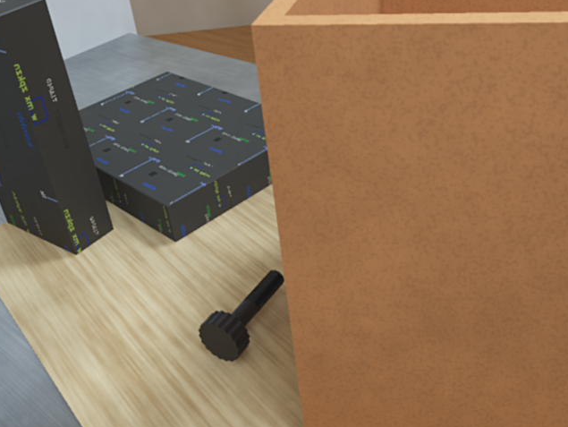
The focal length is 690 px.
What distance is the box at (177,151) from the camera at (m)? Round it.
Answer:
0.56
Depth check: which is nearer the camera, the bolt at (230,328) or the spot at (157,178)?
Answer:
bolt at (230,328)
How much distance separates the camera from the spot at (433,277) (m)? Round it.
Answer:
0.26
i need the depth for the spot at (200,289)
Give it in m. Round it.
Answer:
0.46
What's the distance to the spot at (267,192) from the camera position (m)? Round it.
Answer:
0.55
